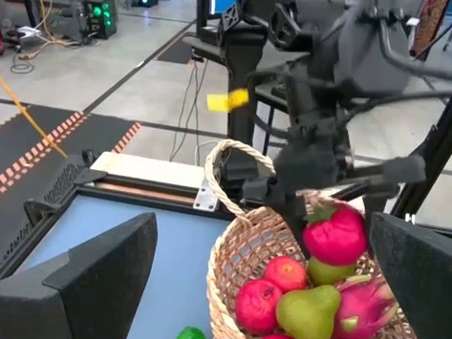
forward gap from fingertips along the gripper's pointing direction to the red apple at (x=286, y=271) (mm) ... 339
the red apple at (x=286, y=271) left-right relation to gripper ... right
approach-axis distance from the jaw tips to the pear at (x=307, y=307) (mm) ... 237
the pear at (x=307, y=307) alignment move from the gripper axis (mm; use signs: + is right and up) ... [88, -257]
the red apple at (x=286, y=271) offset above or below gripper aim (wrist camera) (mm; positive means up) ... -277
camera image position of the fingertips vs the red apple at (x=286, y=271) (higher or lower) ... higher
